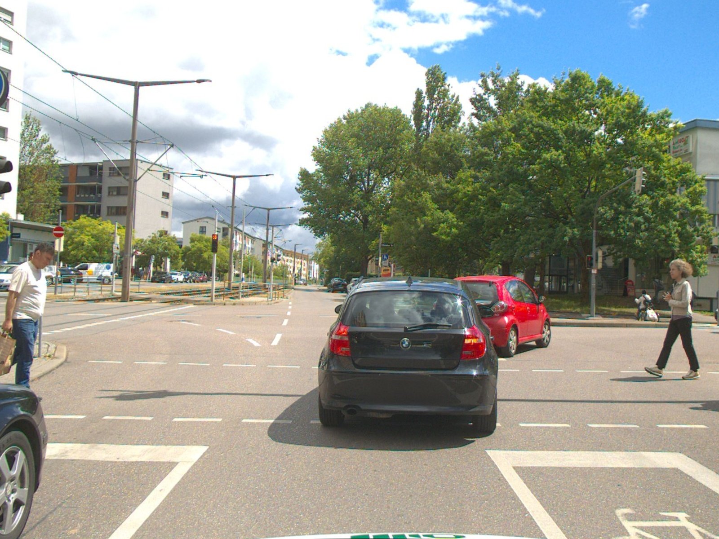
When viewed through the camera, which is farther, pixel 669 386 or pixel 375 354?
pixel 669 386

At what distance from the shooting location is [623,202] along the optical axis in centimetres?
3480

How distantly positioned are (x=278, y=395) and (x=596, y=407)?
370cm

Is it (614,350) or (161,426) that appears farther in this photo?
(614,350)

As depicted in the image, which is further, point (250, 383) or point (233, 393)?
point (250, 383)

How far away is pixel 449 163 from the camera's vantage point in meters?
51.5

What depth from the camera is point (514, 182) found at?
38352mm

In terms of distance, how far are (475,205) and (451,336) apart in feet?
126

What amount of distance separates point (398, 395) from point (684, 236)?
33.6 meters

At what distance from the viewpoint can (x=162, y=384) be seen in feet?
31.1

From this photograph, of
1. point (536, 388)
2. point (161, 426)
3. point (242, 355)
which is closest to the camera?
point (161, 426)

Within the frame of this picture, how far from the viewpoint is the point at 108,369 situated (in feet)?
35.0

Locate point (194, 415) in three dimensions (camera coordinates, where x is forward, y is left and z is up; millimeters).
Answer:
(7498, 1695, -1433)

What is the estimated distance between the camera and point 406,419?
6765 millimetres

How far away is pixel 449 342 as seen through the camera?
6.32 meters

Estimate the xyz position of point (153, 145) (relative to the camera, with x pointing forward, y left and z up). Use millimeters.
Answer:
(33274, 9393, 5405)

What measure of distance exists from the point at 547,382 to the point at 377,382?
4582 mm

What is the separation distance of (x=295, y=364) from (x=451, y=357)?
585 cm

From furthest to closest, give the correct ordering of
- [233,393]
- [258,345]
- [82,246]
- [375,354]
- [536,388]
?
[82,246] > [258,345] > [536,388] > [233,393] > [375,354]

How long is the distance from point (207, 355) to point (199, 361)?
0.70 meters

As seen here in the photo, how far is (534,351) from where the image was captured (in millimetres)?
14395

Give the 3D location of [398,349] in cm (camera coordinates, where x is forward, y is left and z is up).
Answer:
(633, -34, -67)

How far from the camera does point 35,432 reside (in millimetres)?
4164
